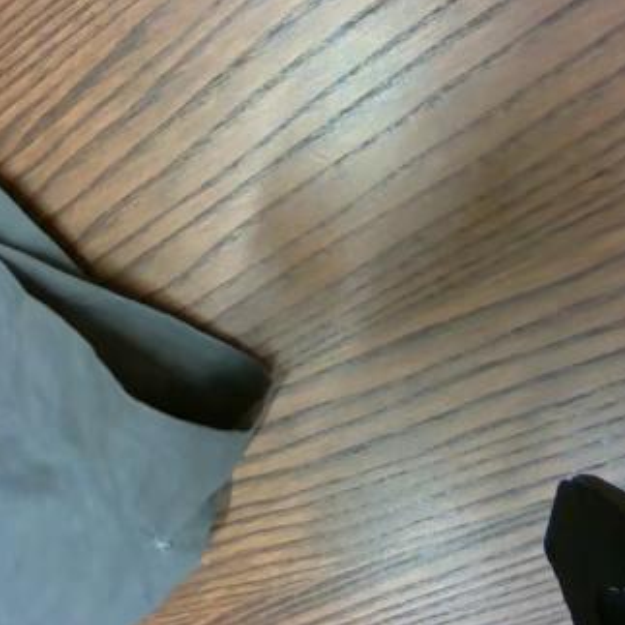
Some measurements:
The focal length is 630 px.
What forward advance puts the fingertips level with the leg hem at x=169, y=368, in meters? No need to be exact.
0.11 meters
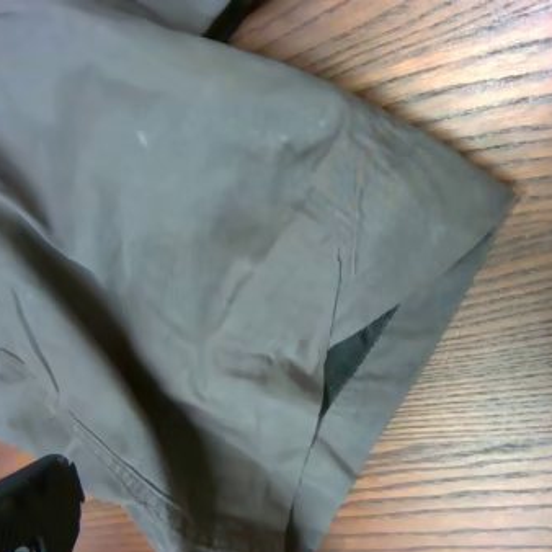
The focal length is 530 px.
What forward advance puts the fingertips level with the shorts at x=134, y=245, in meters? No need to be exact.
0.17 meters
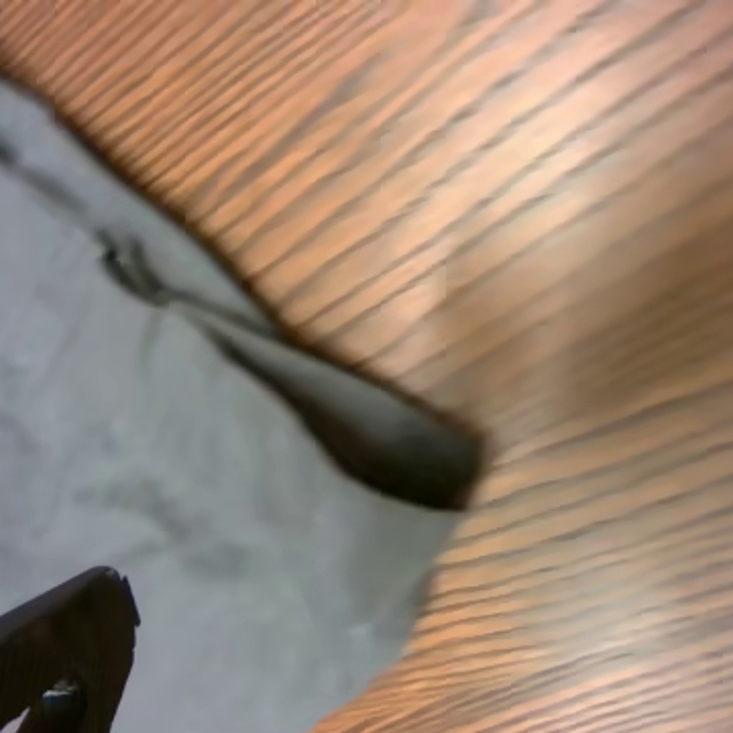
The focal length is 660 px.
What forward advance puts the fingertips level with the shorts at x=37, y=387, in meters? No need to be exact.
0.14 meters
